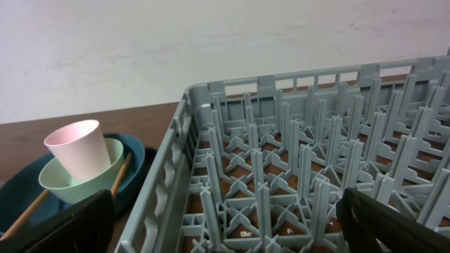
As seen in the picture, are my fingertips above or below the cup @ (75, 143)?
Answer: The fingertips appear below the cup @ (75, 143) in the picture.
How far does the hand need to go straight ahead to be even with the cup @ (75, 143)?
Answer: 20.0 centimetres.
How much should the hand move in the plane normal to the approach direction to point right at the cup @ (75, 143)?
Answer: The gripper should go 20.4 centimetres left and 8.0 centimetres down.
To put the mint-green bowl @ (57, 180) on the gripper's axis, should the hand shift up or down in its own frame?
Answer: It's down in the gripper's frame.
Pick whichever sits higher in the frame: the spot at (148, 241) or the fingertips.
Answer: The fingertips are higher in the frame.
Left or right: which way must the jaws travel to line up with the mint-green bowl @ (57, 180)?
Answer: The answer is left.
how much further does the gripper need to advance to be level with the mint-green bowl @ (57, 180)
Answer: That'd be 19.9 centimetres.
